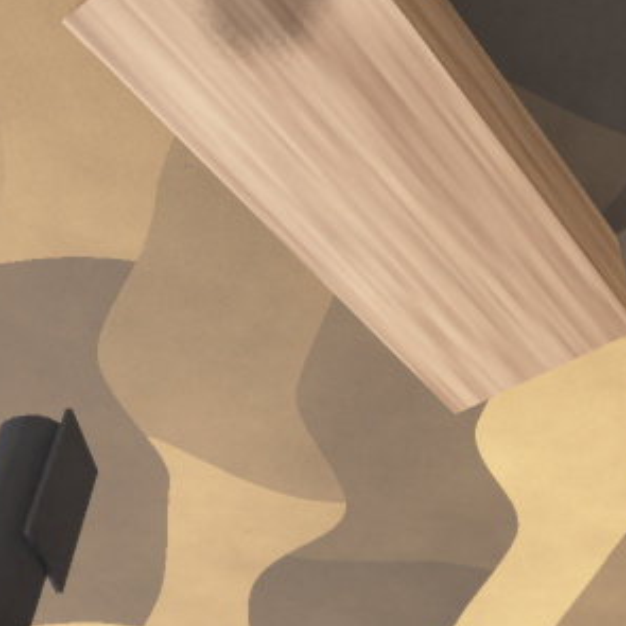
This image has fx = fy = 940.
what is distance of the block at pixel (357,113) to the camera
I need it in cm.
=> 16.5 cm
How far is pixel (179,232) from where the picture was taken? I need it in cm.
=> 22.9 cm
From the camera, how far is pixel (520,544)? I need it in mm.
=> 302 mm
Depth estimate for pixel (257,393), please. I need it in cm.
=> 26.4 cm
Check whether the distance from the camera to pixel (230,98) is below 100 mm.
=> no
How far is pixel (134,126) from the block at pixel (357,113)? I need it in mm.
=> 65 mm
